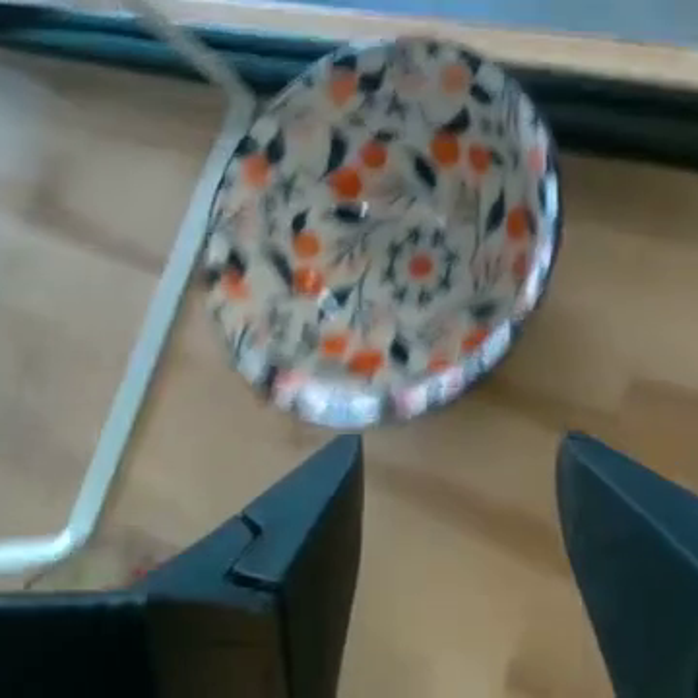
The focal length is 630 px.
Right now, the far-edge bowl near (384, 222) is 14.8 cm from the gripper tips.
